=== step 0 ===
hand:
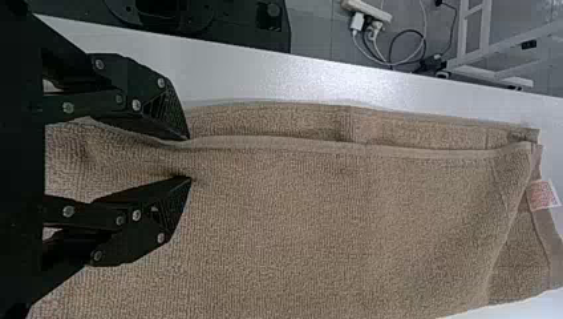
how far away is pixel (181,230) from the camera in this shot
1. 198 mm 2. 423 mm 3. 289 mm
1.
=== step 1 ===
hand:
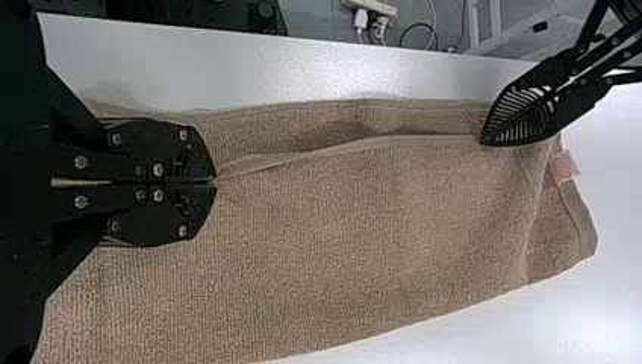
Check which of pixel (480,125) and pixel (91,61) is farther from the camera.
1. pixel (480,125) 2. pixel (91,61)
1.
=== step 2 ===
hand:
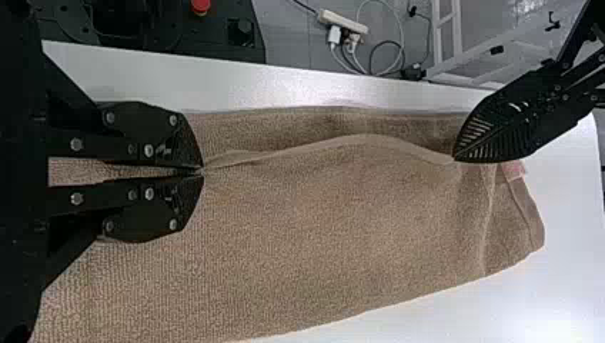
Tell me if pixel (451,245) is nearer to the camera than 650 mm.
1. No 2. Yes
2.
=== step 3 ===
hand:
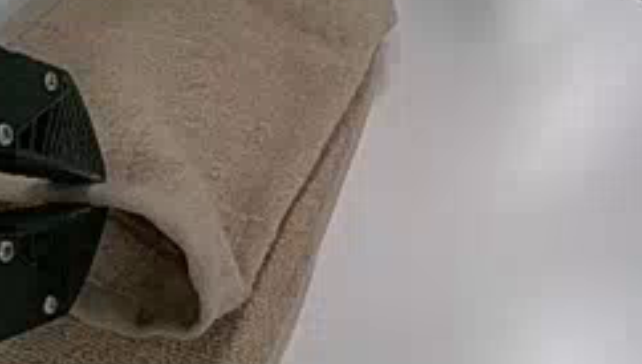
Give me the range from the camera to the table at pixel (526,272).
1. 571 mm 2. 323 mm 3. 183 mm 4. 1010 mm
2.
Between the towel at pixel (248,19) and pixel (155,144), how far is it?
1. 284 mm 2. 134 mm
2.
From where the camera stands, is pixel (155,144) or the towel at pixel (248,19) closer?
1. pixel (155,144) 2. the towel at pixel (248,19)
1.
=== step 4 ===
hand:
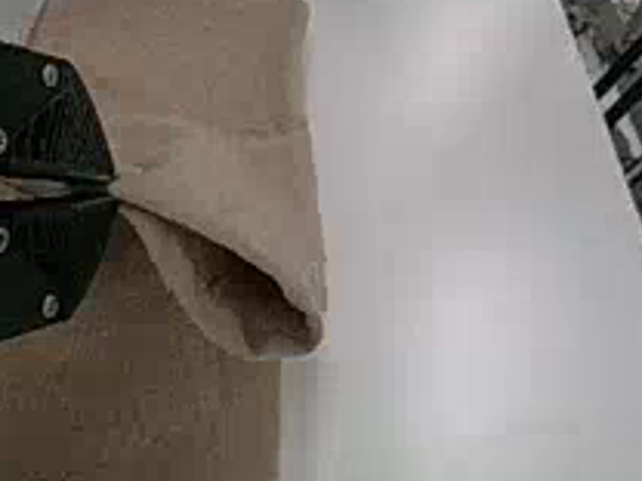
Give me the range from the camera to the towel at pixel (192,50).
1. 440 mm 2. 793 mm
1.
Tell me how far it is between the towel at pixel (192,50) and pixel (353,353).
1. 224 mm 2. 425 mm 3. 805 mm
1.
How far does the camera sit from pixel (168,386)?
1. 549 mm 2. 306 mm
2.
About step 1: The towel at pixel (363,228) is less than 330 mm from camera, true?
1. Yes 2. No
1.
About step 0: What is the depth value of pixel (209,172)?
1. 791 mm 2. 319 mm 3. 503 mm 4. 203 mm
4.
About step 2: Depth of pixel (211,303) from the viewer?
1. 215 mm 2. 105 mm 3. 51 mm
1.
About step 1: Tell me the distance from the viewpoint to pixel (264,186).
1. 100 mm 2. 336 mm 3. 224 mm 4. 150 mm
3.
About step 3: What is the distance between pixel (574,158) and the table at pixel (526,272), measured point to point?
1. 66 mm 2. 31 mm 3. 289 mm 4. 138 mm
4.
